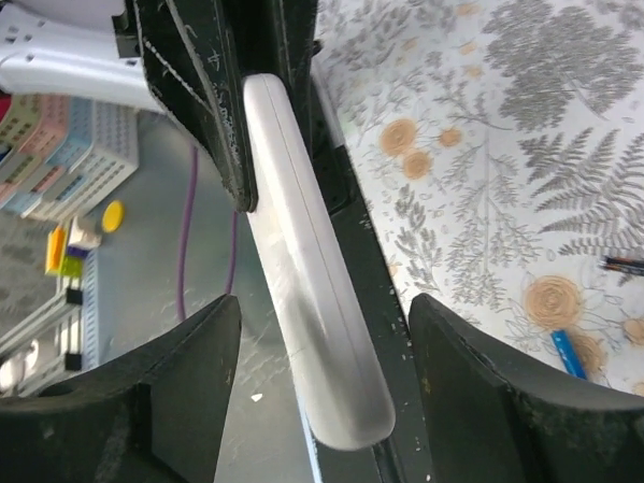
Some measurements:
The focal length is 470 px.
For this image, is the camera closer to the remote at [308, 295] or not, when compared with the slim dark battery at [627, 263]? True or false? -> true
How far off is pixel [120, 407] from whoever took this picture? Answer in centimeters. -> 6.6 centimeters
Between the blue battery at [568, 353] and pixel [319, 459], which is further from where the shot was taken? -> pixel [319, 459]
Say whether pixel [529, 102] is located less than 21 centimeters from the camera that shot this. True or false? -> false
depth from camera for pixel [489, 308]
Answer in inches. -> 14.4 inches
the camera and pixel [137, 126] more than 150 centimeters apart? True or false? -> false
